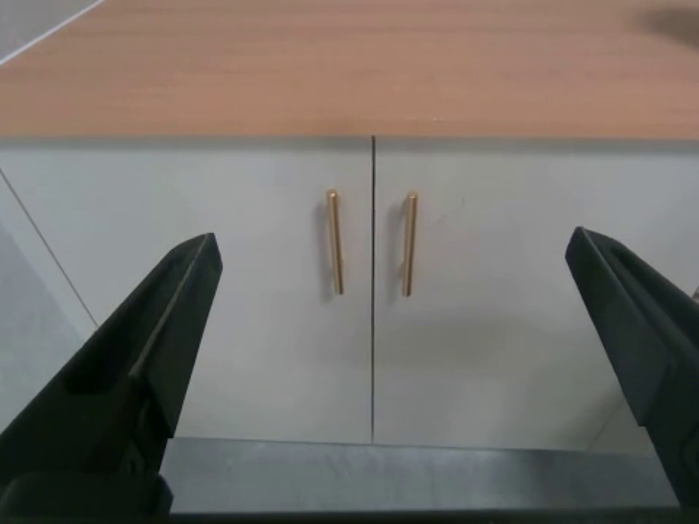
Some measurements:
For this image, is the white cabinet doors at (x=523, y=291) less than 270 mm away from the camera?
(A) Yes
(B) No
Answer: (B)
Need to know if the point at (x=207, y=383) is further from the camera than the point at (x=353, y=315).
(A) No
(B) Yes
Answer: (B)
Distance, the point at (x=28, y=58) to the white cabinet doors at (x=523, y=291)?
(A) 214 mm
(B) 133 mm
(C) 344 mm
(D) 553 mm
Answer: (D)
Say the depth of the point at (x=28, y=58).
(A) 467 mm
(B) 249 mm
(C) 876 mm
Answer: (A)
Give the depth of the point at (x=42, y=300) relative to the camera.
(A) 2358 mm
(B) 1189 mm
(C) 600 mm
(D) 302 mm
Answer: (C)
How far from the point at (x=535, y=329) is the point at (x=425, y=236)?
(A) 98 mm
(B) 202 mm
(C) 855 mm
(D) 416 mm
Answer: (B)
Say which is more distant from the camera: the point at (x=637, y=163) or the point at (x=535, y=329).
(A) the point at (x=637, y=163)
(B) the point at (x=535, y=329)
Answer: (B)
Work out how far the point at (x=425, y=236) is from the camera's viewpoint.
(A) 271 mm
(B) 468 mm
(C) 157 mm
Answer: (B)
